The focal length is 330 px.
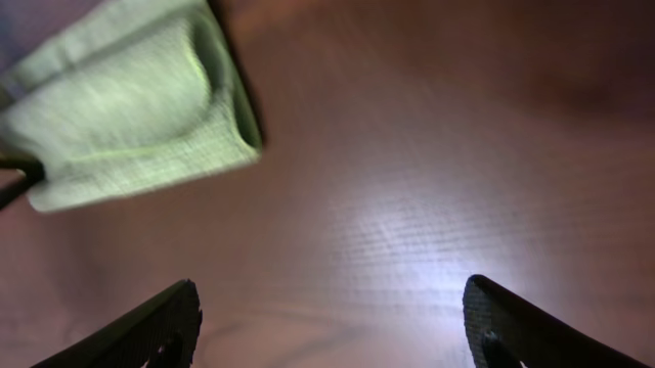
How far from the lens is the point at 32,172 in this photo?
31.4 cm

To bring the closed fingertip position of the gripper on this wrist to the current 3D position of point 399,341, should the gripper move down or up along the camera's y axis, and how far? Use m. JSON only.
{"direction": "down", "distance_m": 0.059}

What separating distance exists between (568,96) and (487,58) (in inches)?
1.27

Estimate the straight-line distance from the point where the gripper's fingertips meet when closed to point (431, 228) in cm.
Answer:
8.7

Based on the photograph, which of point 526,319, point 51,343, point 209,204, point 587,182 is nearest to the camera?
point 526,319

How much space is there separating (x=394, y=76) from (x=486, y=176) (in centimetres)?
6.0

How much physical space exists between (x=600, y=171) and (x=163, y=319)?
0.507 feet

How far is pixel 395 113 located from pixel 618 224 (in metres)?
0.098

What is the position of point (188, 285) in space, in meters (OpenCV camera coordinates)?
(-0.037, 0.028, 0.090)

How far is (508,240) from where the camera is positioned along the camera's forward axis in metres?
0.148

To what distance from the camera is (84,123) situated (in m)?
0.235

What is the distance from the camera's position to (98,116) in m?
0.226

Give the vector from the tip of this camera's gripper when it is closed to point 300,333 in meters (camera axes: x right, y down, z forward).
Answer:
(-0.017, 0.072, 0.139)

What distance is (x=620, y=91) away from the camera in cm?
11.5

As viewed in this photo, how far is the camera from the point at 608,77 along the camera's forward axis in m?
0.115

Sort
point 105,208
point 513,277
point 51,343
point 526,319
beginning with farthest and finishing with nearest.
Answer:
point 51,343 → point 105,208 → point 513,277 → point 526,319

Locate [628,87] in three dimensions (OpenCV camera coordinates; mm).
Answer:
(105, -33, 114)

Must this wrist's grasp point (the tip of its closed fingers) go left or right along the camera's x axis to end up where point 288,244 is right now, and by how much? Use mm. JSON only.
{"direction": "left", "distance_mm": 23}

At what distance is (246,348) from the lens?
271 millimetres

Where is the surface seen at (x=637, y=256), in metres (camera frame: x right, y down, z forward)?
(0.121, 0.029, 0.128)

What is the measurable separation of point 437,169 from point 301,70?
0.274 ft

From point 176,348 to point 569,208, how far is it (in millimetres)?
149

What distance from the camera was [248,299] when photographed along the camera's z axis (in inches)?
9.79

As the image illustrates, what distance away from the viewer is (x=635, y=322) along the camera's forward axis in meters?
0.135

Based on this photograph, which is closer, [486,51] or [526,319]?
[526,319]

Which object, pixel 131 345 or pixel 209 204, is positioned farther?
pixel 209 204

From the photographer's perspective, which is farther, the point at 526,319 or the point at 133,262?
the point at 133,262
